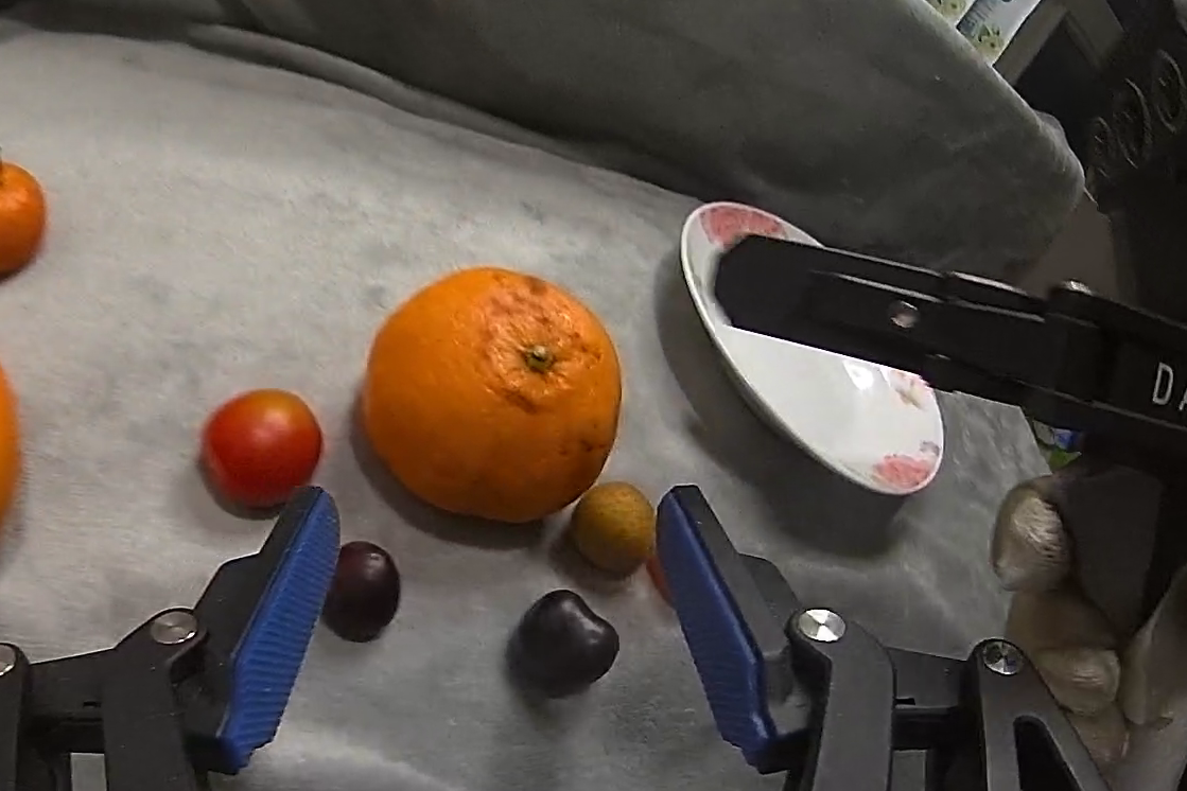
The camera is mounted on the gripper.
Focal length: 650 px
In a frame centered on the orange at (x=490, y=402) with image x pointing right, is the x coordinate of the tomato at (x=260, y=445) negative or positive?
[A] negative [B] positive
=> [A] negative
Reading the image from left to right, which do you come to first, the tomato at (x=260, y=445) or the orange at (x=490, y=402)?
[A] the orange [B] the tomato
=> [B] the tomato
